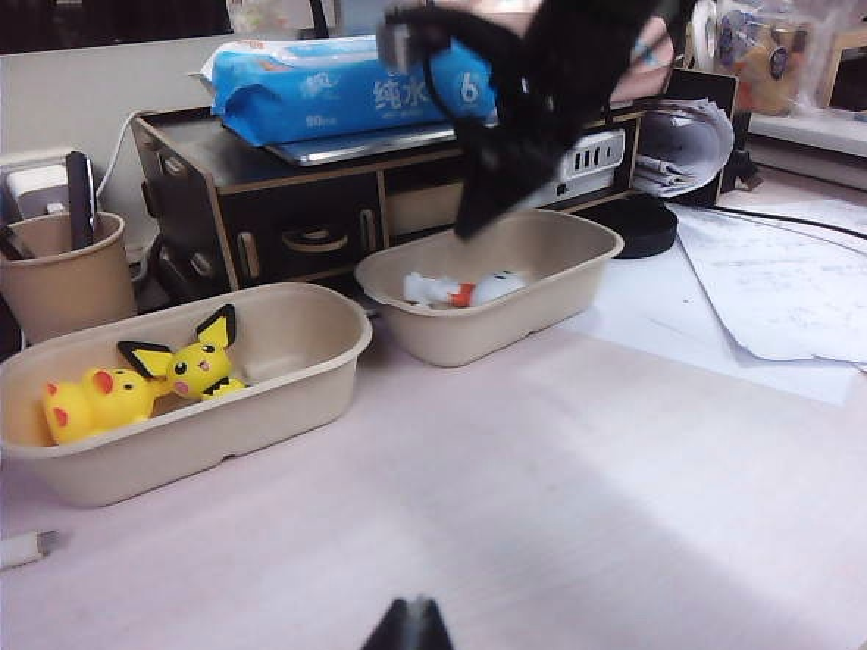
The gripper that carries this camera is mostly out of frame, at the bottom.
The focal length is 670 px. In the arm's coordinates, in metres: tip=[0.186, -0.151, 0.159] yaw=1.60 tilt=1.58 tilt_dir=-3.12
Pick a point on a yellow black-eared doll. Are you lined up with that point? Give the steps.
Yellow black-eared doll: pixel (199, 366)
Where the gripper would land if lowered vertically: below the image
Error right in the image: about -0.146 m
Error up in the image: about 0.243 m
Image right, in the arm's axes = (cos(yaw), sin(yaw)) = (cos(1.60), sin(1.60)) = (-0.029, 1.000)
Image up, in the arm's axes = (-sin(yaw), cos(yaw)) = (-1.000, -0.029)
Move = error right * image right + error up * image up = -0.146 * (-0.029, 1.000) + 0.243 * (-1.000, -0.029) = (-0.239, -0.153) m
Goal = tip + move = (0.186, -0.151) + (-0.239, -0.153) = (-0.053, -0.304) m
Length of the move = sqrt((-0.239)^2 + (-0.153)^2) = 0.284 m
Lined up (within 0.02 m)? 0.284 >= 0.02, so no
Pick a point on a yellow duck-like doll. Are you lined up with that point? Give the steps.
Yellow duck-like doll: pixel (84, 405)
Where the gripper would land if lowered vertically: below the image
Error right in the image: about -0.193 m
Error up in the image: about 0.216 m
Image right, in the arm's axes = (cos(yaw), sin(yaw)) = (cos(1.60), sin(1.60)) = (-0.029, 1.000)
Image up, in the arm's axes = (-sin(yaw), cos(yaw)) = (-1.000, -0.029)
Move = error right * image right + error up * image up = -0.193 * (-0.029, 1.000) + 0.216 * (-1.000, -0.029) = (-0.210, -0.199) m
Goal = tip + move = (0.186, -0.151) + (-0.210, -0.199) = (-0.024, -0.350) m
Length of the move = sqrt((-0.210)^2 + (-0.199)^2) = 0.289 m
Lined up (within 0.02 m)? 0.289 >= 0.02, so no
